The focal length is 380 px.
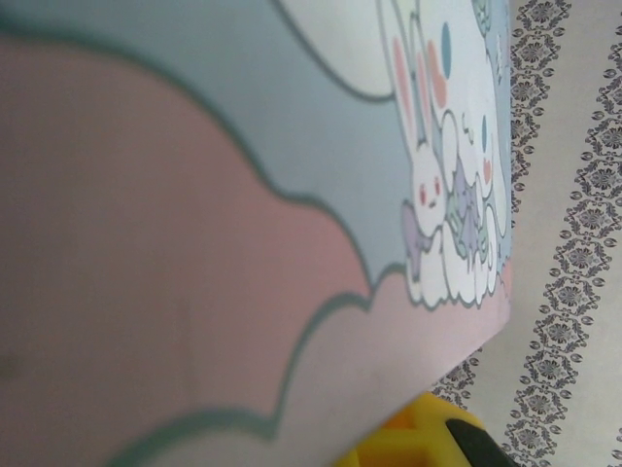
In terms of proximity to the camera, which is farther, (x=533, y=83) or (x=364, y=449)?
(x=533, y=83)

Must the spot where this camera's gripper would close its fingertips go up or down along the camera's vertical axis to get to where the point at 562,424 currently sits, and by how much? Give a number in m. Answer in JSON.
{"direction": "down", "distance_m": 0.253}

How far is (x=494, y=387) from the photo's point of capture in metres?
0.62

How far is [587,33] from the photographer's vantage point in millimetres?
560

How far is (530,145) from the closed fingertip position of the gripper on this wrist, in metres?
0.64

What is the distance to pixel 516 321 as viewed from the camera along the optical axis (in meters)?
0.61

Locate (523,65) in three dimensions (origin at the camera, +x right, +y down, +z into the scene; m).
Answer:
(0.347, -0.271, 0.599)

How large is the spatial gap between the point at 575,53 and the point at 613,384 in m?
0.49

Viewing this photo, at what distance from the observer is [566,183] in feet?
1.88

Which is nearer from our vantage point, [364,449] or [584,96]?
[364,449]

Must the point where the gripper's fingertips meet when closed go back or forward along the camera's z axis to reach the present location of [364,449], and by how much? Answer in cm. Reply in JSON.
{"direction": "back", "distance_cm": 3.5}

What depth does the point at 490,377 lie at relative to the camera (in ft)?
2.06

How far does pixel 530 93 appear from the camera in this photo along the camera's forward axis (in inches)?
23.43

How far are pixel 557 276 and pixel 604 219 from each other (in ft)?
0.34

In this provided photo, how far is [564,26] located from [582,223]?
0.981ft

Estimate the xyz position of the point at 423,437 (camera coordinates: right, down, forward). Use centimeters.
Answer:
(1.8, 3.1, 5.8)

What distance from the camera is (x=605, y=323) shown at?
21.62 inches

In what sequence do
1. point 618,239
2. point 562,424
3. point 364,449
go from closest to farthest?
point 364,449
point 618,239
point 562,424

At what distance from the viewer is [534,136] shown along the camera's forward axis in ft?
1.95

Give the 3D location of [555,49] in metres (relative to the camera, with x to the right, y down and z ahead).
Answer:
(0.384, -0.287, 0.579)

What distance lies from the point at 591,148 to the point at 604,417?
39.4cm

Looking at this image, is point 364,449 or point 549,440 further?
point 549,440

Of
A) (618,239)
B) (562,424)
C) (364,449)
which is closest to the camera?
(364,449)

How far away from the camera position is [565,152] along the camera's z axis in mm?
573

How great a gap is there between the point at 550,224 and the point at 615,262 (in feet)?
0.32

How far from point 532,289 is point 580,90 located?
1.005ft

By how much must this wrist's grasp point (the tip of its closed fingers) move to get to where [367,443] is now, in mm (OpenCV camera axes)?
(9, -2, -35)
